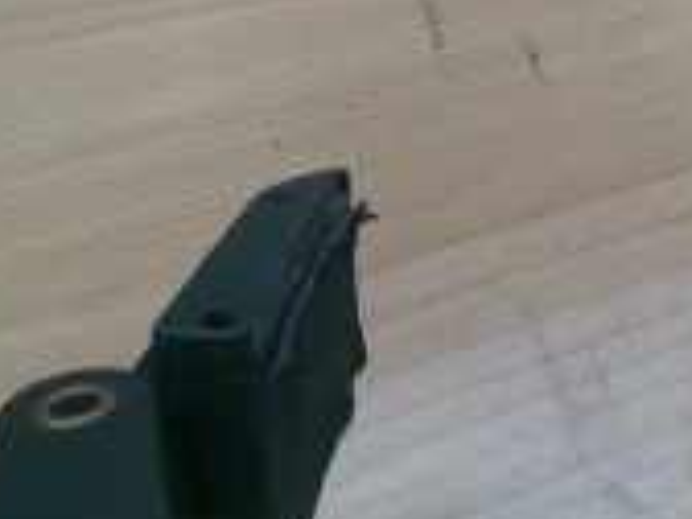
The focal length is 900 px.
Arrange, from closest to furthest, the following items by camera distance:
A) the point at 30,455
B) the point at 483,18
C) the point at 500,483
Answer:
the point at 30,455, the point at 500,483, the point at 483,18

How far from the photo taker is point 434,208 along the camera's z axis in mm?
194

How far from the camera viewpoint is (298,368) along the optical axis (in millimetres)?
84

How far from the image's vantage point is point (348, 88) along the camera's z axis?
0.21 meters

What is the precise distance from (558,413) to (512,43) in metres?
0.09

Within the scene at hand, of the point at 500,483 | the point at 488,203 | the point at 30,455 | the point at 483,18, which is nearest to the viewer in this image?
the point at 30,455

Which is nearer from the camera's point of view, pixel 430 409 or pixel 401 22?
pixel 430 409

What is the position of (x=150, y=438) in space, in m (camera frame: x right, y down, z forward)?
(-0.014, 0.013, 0.069)

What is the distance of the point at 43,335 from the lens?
7.65 inches

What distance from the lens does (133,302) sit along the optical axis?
19.4cm

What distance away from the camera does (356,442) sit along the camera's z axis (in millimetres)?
173

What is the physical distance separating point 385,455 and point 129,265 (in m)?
0.07

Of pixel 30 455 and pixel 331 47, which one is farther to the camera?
pixel 331 47

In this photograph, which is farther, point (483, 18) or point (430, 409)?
point (483, 18)

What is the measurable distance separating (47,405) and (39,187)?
14.8cm

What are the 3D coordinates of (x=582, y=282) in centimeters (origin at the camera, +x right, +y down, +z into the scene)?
(4.9, 0.5, 18.0)

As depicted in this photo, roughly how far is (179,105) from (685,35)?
0.405 feet

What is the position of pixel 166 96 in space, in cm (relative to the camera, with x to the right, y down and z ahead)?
(-4.2, -3.9, 21.9)

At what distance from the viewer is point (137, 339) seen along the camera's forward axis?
0.19 m

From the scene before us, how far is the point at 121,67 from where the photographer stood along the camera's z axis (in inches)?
8.89

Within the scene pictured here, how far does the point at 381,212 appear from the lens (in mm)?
196

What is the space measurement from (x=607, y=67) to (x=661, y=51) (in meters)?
0.01

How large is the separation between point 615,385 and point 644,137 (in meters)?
0.06
